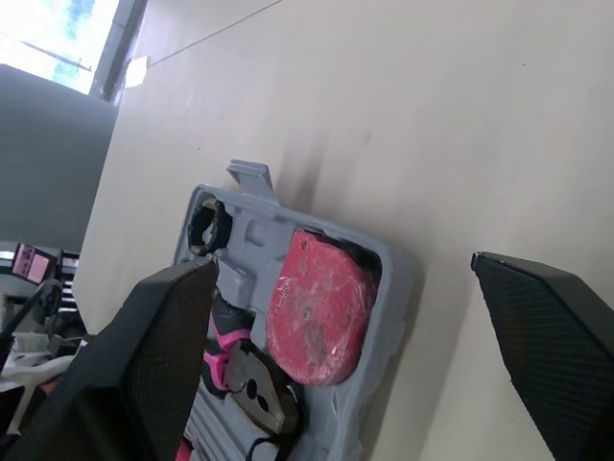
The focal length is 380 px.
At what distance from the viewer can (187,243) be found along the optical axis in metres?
0.282

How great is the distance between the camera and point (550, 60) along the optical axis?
4.94 inches

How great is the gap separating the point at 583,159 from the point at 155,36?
645 millimetres

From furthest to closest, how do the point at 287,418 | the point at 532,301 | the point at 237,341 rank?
the point at 237,341
the point at 287,418
the point at 532,301

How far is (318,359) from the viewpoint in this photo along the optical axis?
0.148 m

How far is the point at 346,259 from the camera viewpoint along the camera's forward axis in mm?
146

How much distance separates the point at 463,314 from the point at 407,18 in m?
0.139

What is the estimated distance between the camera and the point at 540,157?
122 millimetres

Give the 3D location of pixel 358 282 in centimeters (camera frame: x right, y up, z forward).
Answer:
(1.8, -1.8, 13.9)

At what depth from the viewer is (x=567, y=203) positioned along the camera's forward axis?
11.4 centimetres

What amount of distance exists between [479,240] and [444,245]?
0.013 meters

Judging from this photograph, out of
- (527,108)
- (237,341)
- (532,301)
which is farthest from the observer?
(237,341)

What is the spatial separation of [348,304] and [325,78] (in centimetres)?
13.9

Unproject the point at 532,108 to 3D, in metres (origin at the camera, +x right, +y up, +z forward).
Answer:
(0.076, 0.042, 0.127)

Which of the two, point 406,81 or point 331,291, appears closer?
point 331,291

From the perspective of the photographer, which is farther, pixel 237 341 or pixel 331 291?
pixel 237 341

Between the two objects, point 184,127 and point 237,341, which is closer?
point 237,341

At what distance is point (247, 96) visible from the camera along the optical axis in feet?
0.970

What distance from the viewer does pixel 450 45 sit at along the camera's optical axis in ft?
0.514

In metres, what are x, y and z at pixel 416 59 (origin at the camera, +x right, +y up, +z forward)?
(0.049, 0.078, 0.169)

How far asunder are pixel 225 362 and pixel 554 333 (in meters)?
0.177

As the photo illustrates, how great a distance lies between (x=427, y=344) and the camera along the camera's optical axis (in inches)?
5.53

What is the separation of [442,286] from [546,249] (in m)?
0.037
